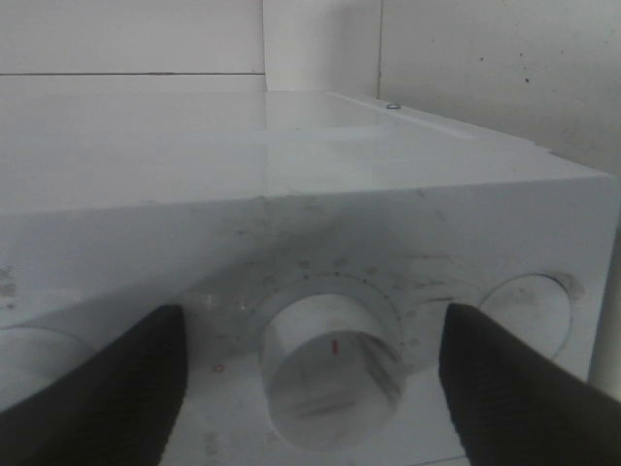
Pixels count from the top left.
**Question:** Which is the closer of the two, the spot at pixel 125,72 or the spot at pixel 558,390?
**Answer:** The nearer one is the spot at pixel 558,390.

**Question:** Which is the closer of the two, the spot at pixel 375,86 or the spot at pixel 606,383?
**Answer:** The nearer one is the spot at pixel 606,383.

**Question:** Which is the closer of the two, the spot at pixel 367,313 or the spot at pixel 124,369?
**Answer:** The nearer one is the spot at pixel 124,369.

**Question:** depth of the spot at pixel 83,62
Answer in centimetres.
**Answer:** That's 74.5 cm.

